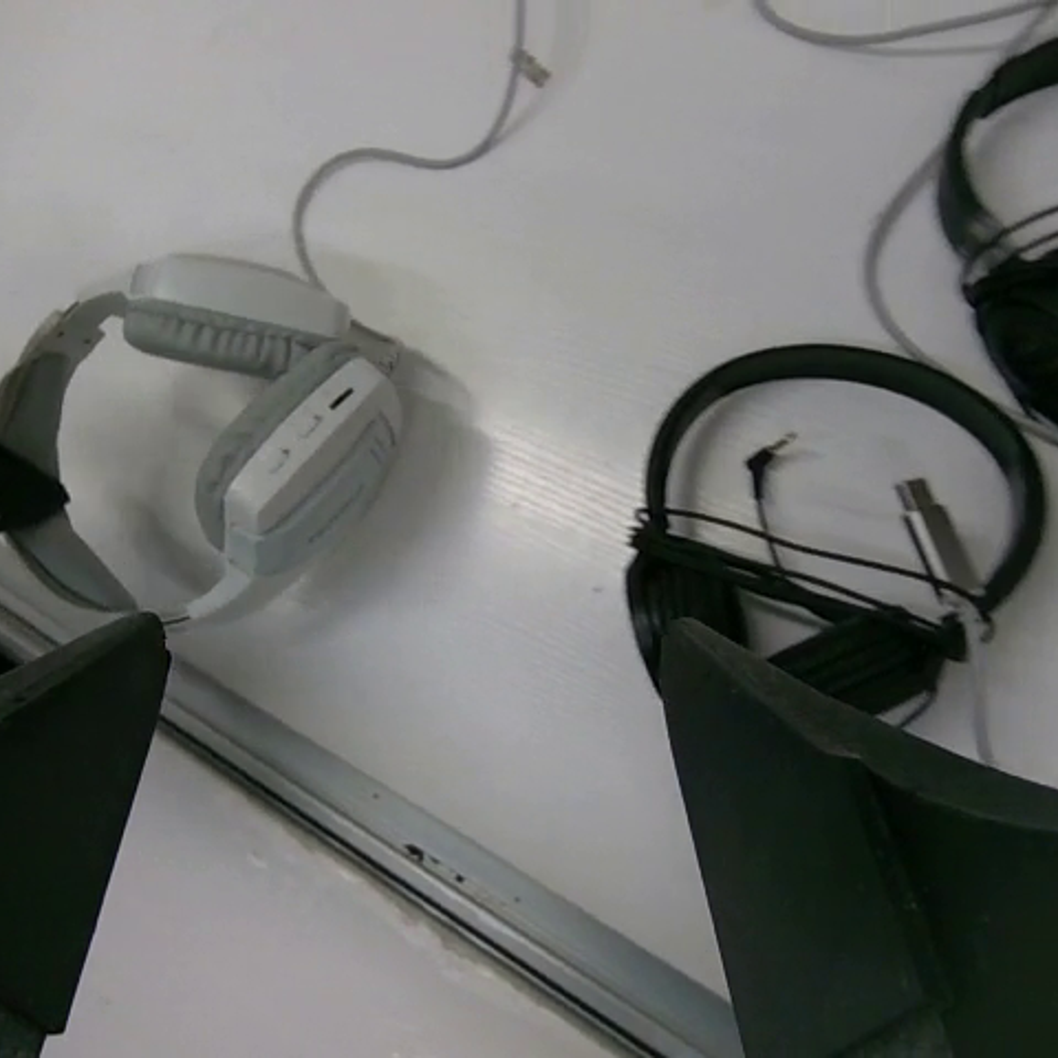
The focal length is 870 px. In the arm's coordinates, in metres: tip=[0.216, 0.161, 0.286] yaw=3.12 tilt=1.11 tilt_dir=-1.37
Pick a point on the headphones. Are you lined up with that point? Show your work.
Headphones: at (298, 463)
Going straight down, the gripper lands at: (680, 666)
Offset right in the image ≈ -0.145 m
Offset up in the image ≈ 0.088 m
Image right, in the arm's axes = (cos(yaw), sin(yaw)) = (cos(3.12), sin(3.12)) = (-1.000, 0.022)
Image up, in the arm's axes = (-sin(yaw), cos(yaw)) = (-0.022, -1.000)
Move = offset right · image right + offset up · image up = -0.145 · (-1.000, 0.022) + 0.088 · (-0.022, -1.000) = (0.143, -0.091) m
New position = tip + move = (0.216, 0.161) + (0.143, -0.091) = (0.359, 0.070) m
Length of the move = √(0.143² + (-0.091)²) = 0.169 m
Lined up (within 0.02 m)? 0.169 ≥ 0.02, so no
